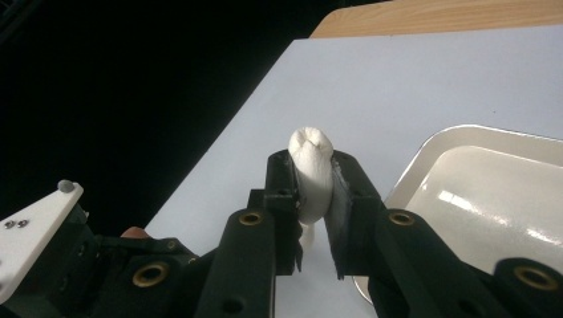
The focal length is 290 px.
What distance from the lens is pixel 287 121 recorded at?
0.391 m

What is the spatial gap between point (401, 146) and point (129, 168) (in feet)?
2.534

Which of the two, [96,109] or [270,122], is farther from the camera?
[96,109]

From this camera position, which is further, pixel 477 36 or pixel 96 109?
pixel 96 109

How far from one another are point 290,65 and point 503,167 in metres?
0.345

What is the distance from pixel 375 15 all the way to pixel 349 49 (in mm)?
98

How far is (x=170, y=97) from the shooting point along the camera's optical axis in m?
0.804

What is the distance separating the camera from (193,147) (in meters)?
0.874

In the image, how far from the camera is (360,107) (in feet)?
1.056

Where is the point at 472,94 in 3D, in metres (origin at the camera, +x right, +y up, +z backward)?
(0.166, 0.056, -0.248)

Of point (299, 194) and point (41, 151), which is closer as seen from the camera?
point (299, 194)

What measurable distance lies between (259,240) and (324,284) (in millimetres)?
195

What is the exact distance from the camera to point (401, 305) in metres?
0.062

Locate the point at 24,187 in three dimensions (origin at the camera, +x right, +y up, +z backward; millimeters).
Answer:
(-648, -73, -724)

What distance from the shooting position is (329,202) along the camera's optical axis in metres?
0.095

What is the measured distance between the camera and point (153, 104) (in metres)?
0.789

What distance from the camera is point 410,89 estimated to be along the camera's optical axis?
0.292 metres
